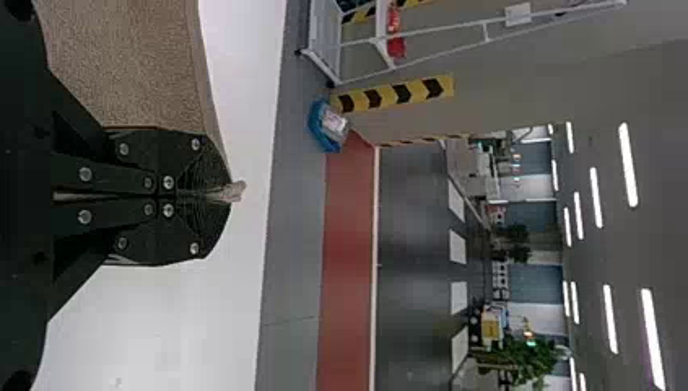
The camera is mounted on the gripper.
- distance camera to the point at column 274, row 308: 170 cm
- dist the point at column 352, row 295 to the point at column 669, row 254: 406 cm
- depth of the point at column 352, row 295: 254 cm
- camera depth of the point at column 267, row 183: 45 cm
